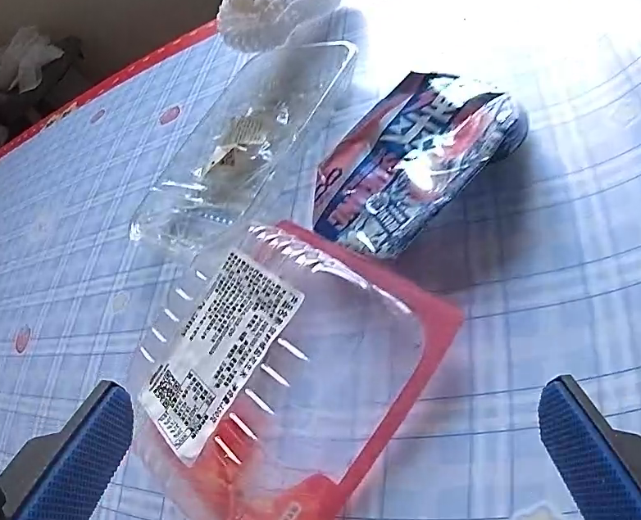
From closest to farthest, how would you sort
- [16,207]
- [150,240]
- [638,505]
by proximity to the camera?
[638,505]
[150,240]
[16,207]

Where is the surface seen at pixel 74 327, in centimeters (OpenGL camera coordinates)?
(-19.1, -5.4, -35.8)

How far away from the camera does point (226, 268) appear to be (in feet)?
0.699

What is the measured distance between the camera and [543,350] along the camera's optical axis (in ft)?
0.609

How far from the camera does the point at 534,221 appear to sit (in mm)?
218

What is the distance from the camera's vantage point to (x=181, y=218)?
14.01 inches

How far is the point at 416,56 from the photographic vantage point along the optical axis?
328mm

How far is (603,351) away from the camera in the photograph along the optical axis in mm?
171

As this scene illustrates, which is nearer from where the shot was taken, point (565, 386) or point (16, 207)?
point (565, 386)

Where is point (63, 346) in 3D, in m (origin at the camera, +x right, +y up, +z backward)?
(-0.199, -0.069, -0.352)

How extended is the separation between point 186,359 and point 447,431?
11.1 centimetres

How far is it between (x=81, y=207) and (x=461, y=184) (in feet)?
1.273

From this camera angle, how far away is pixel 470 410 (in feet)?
0.620

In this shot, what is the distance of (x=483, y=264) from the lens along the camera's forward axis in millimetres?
221

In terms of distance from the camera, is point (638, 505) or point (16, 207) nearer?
point (638, 505)

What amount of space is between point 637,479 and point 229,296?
0.165 m

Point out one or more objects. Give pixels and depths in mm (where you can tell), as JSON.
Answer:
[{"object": "clear labelled lid", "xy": [287, 357]}, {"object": "clear plastic container", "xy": [246, 144]}, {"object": "white foam net", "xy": [279, 1]}, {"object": "blue snack wrapper", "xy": [418, 160], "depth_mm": 246}]

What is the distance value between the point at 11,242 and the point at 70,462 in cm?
54.5
